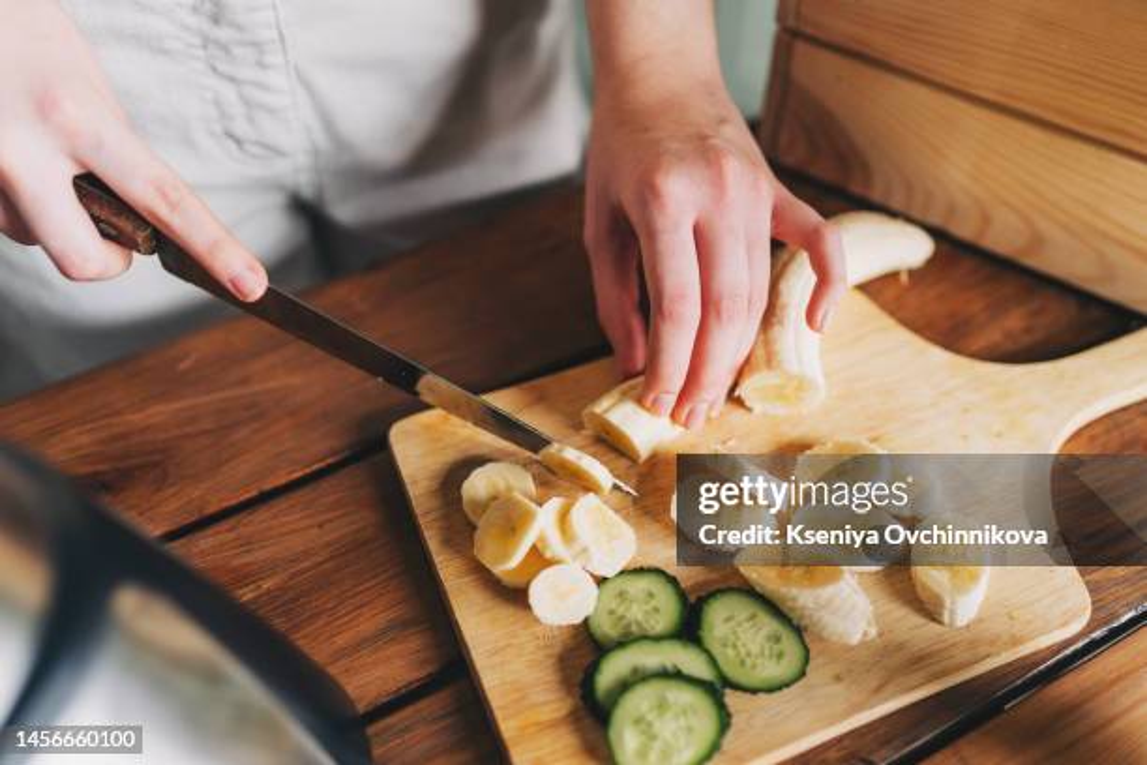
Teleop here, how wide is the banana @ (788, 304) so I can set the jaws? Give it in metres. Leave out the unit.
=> 0.03
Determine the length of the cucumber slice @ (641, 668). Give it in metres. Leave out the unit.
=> 0.05
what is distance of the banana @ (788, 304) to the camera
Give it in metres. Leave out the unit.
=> 0.61
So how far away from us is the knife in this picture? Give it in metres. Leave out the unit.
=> 0.54
